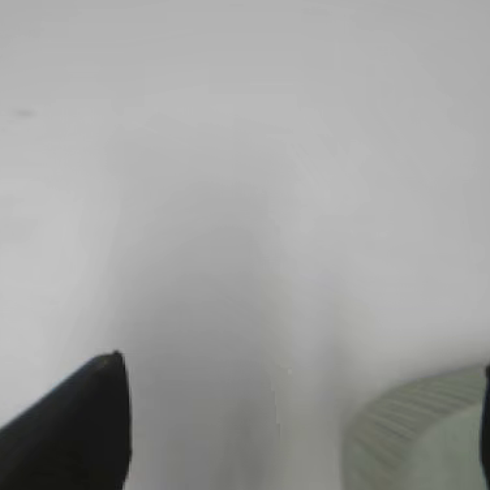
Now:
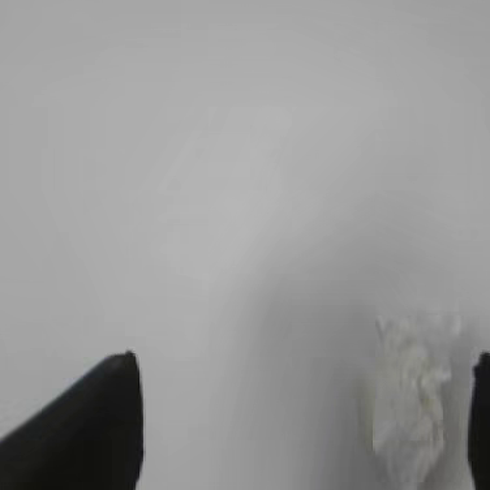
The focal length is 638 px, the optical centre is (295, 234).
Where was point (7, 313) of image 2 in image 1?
out of view
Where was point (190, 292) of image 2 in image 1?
out of view
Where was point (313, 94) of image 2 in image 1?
out of view
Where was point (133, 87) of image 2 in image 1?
out of view
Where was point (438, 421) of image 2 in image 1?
out of view
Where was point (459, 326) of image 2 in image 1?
out of view
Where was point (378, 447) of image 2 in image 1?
out of view
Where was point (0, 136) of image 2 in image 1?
out of view
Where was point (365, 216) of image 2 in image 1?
out of view
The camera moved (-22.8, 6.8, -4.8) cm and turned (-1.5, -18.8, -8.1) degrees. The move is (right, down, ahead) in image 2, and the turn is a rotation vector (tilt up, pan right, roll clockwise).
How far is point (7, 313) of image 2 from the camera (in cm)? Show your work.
In image 1: out of view, so can't triangulate
Depth by eye ≈ 37.5 cm
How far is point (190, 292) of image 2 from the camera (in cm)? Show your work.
In image 1: out of view, so can't triangulate
Depth by eye ≈ 37.1 cm
